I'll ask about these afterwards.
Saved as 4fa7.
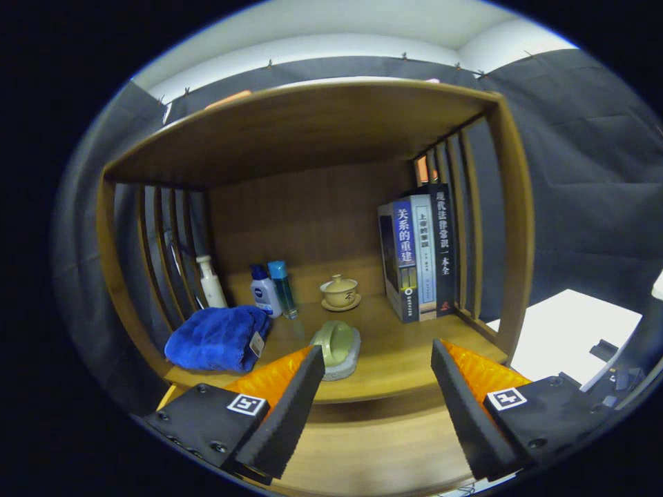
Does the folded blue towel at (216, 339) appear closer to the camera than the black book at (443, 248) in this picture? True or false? true
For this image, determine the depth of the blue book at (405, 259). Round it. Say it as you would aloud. thirty-seven centimetres
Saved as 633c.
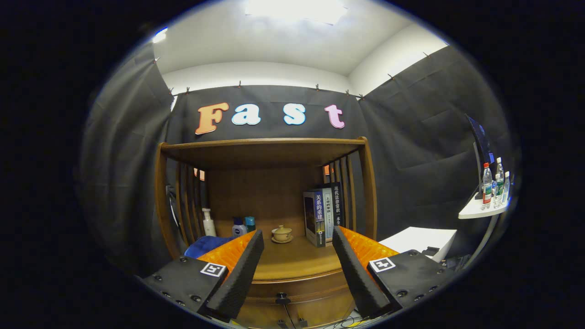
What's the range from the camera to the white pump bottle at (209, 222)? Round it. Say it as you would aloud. fifty centimetres
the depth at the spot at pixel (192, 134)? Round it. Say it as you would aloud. one hundred two centimetres
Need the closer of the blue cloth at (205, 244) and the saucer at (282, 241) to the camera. the blue cloth
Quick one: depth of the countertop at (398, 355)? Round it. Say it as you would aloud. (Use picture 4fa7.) twenty-nine centimetres
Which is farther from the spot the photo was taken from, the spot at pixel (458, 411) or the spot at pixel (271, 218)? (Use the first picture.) the spot at pixel (271, 218)
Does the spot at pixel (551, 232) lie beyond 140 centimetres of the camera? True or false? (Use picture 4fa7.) false
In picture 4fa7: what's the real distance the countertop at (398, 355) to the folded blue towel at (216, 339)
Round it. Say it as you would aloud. thirty centimetres
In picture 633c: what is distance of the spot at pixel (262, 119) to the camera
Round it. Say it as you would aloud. one hundred eighteen centimetres
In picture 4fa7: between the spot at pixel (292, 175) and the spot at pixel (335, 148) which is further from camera the spot at pixel (292, 175)
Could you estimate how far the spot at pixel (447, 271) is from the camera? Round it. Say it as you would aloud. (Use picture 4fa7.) thirty-seven centimetres
